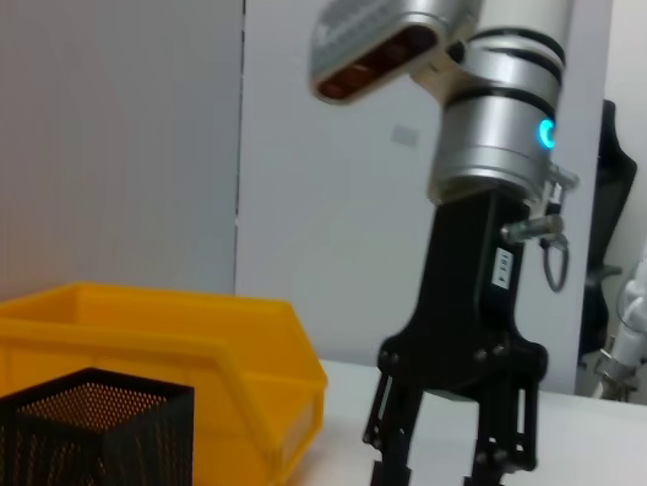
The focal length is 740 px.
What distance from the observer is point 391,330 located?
86.4 cm

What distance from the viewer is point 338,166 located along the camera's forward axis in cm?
86.5

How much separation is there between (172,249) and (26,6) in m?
0.284

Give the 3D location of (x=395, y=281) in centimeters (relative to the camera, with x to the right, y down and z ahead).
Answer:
(8.3, 4.5, 85.9)

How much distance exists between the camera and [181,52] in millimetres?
756

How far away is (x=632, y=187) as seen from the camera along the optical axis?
102.64 inches

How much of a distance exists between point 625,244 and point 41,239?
2400 millimetres

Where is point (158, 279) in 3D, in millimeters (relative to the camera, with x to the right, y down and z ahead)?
(-164, 36, 742)

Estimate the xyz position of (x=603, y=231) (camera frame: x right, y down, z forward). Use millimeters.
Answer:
(962, -40, 2588)

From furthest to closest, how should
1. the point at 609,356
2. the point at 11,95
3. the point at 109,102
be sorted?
the point at 609,356, the point at 109,102, the point at 11,95

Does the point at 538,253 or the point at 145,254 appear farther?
the point at 538,253

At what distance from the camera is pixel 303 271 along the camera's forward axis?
885mm

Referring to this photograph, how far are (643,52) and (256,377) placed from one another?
237.9 centimetres

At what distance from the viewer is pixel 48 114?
576 mm

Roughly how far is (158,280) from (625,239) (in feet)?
7.322

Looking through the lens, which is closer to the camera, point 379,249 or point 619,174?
point 379,249

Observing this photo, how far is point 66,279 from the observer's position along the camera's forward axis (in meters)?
0.610

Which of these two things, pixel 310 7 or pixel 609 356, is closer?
pixel 310 7

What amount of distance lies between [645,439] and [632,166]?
2106 millimetres

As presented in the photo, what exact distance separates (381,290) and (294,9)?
33.7 cm

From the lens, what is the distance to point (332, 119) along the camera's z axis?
0.862m

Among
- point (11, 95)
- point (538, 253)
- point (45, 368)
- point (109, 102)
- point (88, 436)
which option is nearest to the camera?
point (88, 436)

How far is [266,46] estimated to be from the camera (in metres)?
0.875
